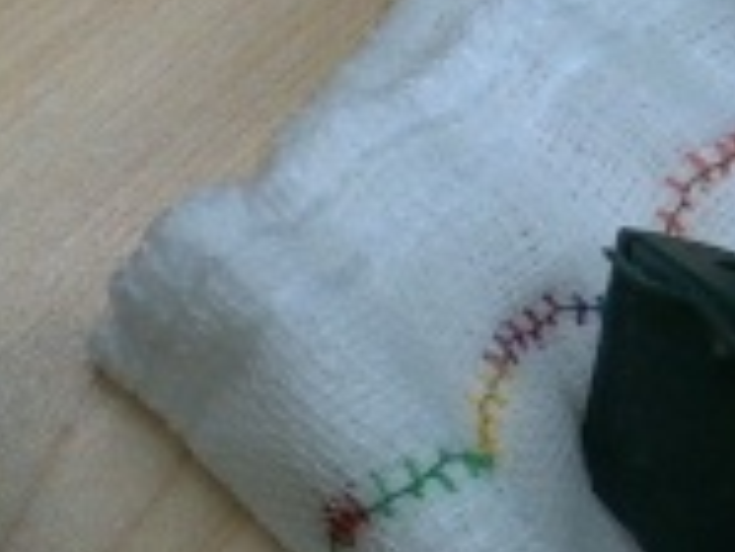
> depth from camera for the surface at (727, 441)
[millimetres] Roughly is fine. Answer in JSON.
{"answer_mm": 78}
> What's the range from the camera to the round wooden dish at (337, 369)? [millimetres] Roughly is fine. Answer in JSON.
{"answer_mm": null}
> Point to the cloth. Answer in JSON.
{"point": [540, 529]}
